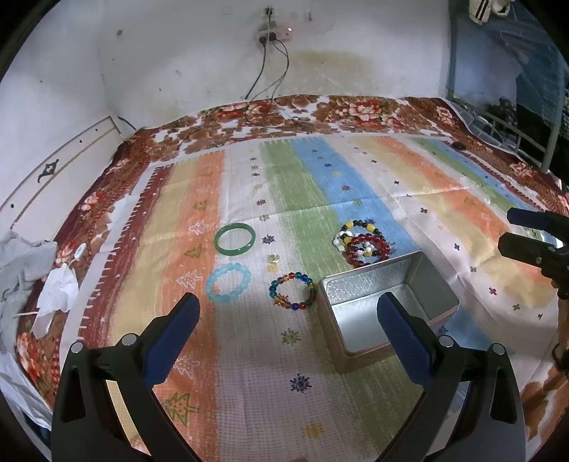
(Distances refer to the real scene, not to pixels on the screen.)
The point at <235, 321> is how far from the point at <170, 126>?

1.08 m

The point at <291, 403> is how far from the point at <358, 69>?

1.39 m

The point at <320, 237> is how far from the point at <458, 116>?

1.35 m

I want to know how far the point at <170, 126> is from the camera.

0.91 m

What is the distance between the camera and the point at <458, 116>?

0.89 m

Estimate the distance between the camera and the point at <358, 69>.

0.93 m

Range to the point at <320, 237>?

0.37 m

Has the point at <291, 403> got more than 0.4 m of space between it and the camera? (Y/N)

N

